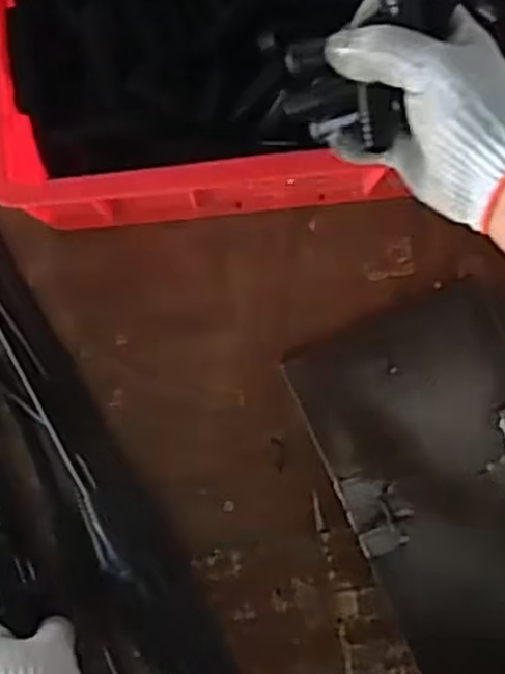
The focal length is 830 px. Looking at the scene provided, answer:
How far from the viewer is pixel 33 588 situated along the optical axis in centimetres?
64.8

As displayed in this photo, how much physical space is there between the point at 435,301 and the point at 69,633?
37.9 cm

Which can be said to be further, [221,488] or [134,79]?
[221,488]

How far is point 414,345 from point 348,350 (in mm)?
51

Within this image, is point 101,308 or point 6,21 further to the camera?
point 101,308

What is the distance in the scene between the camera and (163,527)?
674 millimetres

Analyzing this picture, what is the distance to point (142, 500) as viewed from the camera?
67.1 cm

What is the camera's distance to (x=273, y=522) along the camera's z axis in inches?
26.85

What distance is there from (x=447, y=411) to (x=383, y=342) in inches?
2.90

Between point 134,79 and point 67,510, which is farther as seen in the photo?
point 67,510

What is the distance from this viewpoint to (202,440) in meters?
0.681

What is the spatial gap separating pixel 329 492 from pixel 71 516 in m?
0.210

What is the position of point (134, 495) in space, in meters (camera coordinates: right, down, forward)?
(-0.096, 0.127, 0.669)

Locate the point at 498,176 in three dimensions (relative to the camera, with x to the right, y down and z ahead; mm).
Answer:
(129, -85, 443)

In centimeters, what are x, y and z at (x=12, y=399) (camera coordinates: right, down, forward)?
(-19.4, 5.0, 66.4)

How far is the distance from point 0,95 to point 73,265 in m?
0.168

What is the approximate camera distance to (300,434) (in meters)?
0.684

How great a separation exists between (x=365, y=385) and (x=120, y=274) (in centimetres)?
21.7

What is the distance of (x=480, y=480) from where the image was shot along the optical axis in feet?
2.187

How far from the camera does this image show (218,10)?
1.935 feet

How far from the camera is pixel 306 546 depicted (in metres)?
0.681
